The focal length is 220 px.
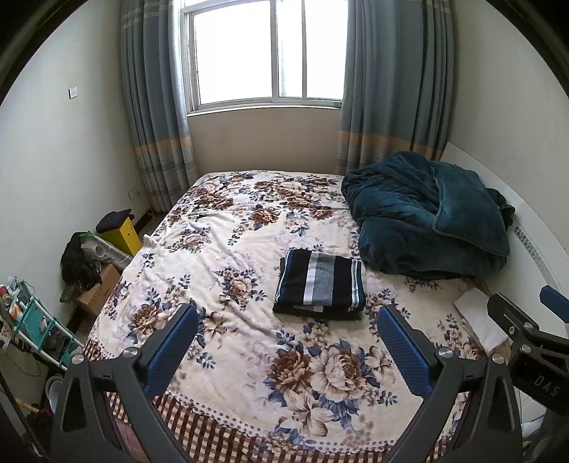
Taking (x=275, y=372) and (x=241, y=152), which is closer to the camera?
(x=275, y=372)

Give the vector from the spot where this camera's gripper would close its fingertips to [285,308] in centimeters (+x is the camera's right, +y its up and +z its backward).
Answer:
(-1.1, -21.5, -65.0)

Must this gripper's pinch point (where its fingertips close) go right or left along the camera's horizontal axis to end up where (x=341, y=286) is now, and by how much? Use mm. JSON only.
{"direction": "right", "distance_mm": 203}

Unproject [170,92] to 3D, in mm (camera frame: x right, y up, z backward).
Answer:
(-995, 1245, -1336)

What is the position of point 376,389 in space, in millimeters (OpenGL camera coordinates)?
(291, -494, -565)

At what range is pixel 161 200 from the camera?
6.946 ft

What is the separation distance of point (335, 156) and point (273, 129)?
1.848 ft

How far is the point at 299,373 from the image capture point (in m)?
0.62

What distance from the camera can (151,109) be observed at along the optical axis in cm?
139.4

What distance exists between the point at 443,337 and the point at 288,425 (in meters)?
0.69

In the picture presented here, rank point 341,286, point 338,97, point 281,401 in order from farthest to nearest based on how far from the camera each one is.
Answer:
point 338,97, point 341,286, point 281,401

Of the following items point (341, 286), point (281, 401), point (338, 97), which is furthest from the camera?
point (338, 97)

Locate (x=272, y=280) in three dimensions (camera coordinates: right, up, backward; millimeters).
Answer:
(-68, -167, -905)

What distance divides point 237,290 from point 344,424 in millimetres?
646

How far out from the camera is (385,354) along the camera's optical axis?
0.66 meters

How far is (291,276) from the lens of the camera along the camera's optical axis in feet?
2.76

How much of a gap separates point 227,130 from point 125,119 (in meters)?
1.10

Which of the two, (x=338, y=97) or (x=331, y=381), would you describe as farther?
(x=338, y=97)

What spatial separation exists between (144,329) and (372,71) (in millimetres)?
1997

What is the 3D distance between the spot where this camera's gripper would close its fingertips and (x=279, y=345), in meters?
0.65

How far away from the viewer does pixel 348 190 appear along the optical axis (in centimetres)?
124.9

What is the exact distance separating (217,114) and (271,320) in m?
1.73

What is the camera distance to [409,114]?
1275 mm

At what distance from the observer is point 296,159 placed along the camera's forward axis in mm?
1778

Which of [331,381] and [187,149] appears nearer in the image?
[331,381]

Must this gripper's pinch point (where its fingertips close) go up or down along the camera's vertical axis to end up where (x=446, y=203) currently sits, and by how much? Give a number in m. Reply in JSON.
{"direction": "up", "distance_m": 0.204}

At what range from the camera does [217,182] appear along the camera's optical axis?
159.3 cm
